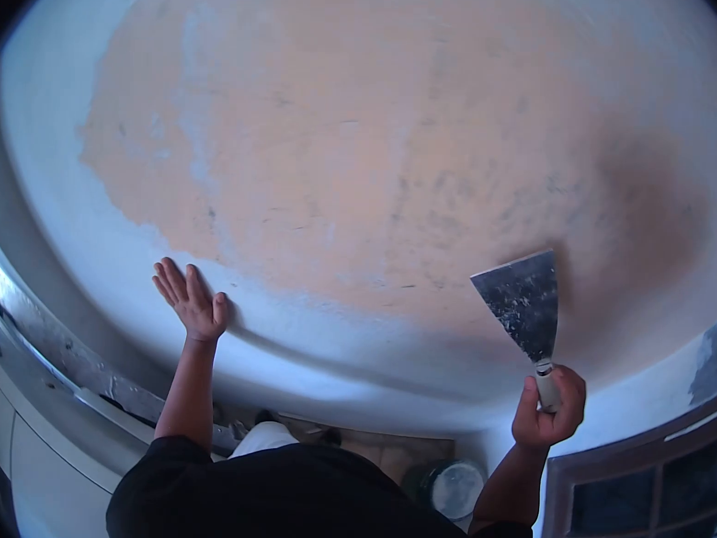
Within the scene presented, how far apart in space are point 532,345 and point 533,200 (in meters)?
0.133

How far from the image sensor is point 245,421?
4.223 ft

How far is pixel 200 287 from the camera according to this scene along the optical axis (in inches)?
14.01

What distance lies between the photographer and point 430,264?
27.4 centimetres

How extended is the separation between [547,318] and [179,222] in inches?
14.99

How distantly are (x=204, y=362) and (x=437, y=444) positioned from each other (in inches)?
53.87

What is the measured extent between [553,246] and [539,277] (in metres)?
0.061

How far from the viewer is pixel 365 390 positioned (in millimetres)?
654

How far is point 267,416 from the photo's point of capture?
3.837ft

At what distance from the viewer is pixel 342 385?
2.115 feet

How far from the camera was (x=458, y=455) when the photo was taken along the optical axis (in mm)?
1196

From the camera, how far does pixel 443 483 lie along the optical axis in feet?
2.831

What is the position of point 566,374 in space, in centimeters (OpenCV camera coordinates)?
(20.4, 10.2, 20.8)

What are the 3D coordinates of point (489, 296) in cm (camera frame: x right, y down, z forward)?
(11.2, 2.3, 22.3)

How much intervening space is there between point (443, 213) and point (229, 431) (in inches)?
64.39

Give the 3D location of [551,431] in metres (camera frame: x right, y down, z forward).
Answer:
(0.204, 0.172, 0.213)

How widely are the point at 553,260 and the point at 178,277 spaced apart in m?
0.433

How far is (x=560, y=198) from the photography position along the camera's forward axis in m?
0.185
